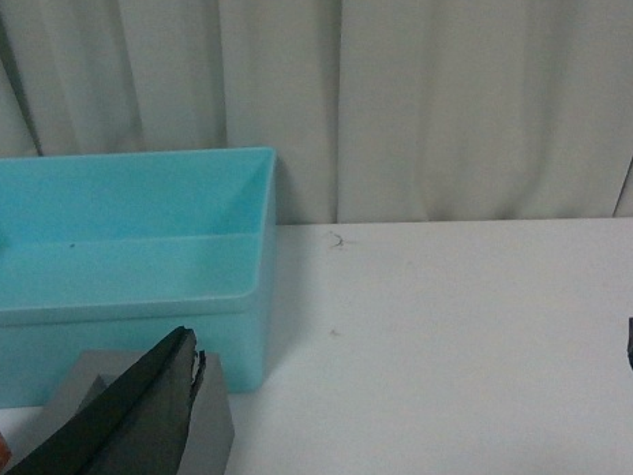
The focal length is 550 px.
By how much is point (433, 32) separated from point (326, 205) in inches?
8.82

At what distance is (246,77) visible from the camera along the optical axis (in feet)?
1.694

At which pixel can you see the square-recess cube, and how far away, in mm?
(199,451), 321 mm

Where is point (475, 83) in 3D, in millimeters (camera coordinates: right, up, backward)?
(157, 152, -521)

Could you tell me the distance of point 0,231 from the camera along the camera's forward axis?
0.603 metres

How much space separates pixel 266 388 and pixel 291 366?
0.028 metres

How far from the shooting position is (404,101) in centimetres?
52.2

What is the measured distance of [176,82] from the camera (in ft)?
1.723

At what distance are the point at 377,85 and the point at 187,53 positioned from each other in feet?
0.592

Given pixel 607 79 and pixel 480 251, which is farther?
pixel 480 251

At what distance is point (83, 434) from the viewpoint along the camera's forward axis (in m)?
0.075

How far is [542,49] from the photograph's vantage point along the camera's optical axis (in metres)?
0.499

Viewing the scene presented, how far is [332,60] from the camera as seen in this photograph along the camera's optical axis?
0.515 m

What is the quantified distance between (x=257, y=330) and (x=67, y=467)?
12.78 inches

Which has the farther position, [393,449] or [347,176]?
[347,176]

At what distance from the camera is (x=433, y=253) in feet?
1.872

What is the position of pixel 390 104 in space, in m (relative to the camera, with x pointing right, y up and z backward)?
(0.073, 0.131, -0.524)

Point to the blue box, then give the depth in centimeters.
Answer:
[97,258], 58.5 centimeters

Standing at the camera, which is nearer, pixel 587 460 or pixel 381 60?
pixel 587 460
